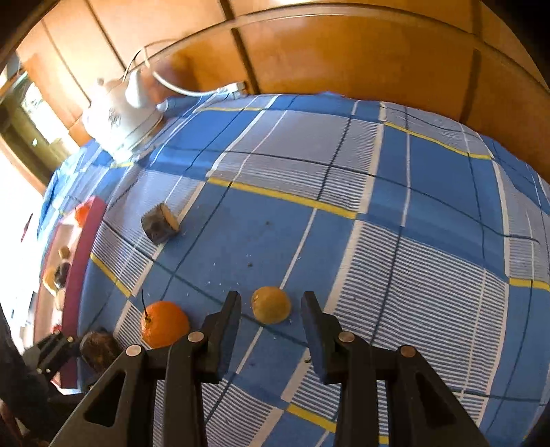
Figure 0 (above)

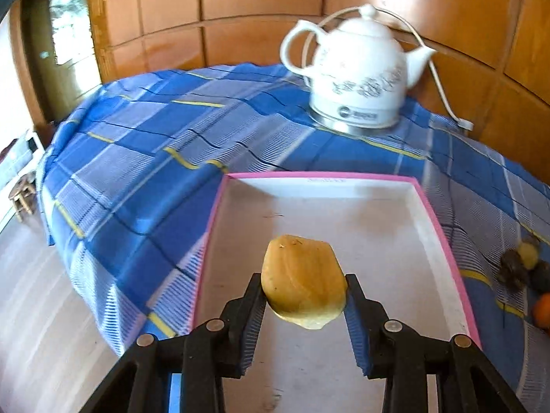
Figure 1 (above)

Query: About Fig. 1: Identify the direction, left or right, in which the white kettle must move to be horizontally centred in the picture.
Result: left
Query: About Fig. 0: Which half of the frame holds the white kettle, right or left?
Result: left
